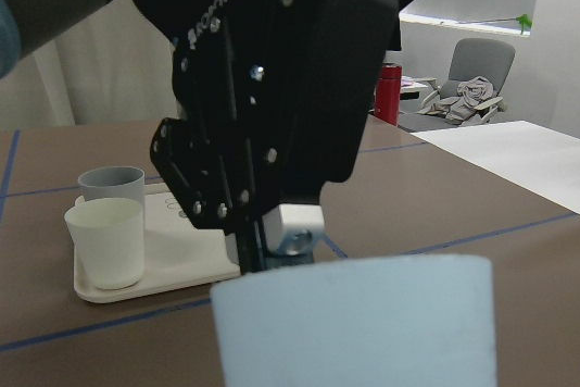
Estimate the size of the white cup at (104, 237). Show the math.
Actual size: about 10.0 cm
Opposite edges: (101, 198), (110, 288)
Size in the image = sqrt((110 - 101)^2 + (288 - 198)^2) = 90 px
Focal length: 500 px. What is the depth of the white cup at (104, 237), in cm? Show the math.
Distance from the camera = focal length * actual size / size in the image = 500 * 10.0 / 90 = 55.6 cm
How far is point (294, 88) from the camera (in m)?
0.153
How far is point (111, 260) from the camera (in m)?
0.531
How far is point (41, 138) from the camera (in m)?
1.031
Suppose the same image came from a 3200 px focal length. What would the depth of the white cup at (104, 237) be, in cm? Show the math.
Distance from the camera = focal length * actual size / size in the image = 3200 * 10.0 / 90 = 355.6 cm
